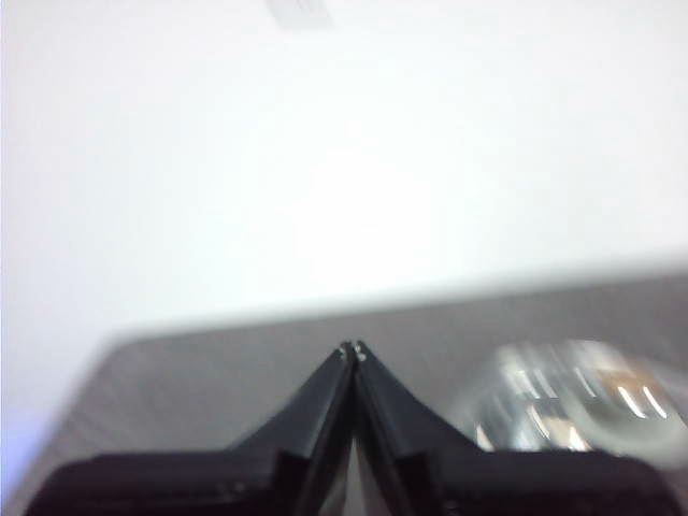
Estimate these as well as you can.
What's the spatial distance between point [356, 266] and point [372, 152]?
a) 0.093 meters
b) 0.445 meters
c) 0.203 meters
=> c) 0.203 meters
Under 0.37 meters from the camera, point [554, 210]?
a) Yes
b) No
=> b) No
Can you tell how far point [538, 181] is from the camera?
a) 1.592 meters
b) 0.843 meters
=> b) 0.843 meters
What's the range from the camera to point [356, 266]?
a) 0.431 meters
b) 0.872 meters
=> b) 0.872 meters
